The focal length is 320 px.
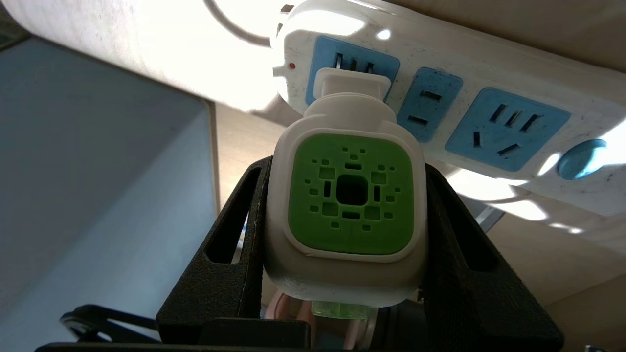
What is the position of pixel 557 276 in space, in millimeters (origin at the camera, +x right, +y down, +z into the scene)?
(1144, 452, 1470)

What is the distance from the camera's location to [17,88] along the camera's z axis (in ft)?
3.37

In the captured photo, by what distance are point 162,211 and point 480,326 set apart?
1226 millimetres

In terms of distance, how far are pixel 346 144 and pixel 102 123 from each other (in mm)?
1185

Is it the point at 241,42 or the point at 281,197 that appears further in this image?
the point at 241,42

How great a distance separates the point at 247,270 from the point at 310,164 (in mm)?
36

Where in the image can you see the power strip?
[489, 92]

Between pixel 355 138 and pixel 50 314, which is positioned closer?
pixel 355 138

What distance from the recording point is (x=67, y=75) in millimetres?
1116

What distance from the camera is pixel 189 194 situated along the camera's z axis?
4.281ft

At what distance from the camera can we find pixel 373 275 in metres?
0.09

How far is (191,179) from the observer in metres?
1.28

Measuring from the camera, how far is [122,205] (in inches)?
36.76

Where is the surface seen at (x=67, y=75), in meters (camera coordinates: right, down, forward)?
(-0.872, -0.374, 1.114)

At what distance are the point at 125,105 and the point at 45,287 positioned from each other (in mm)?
627

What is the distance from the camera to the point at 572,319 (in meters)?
1.56

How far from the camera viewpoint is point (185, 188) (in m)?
1.25

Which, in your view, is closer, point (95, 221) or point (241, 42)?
point (241, 42)
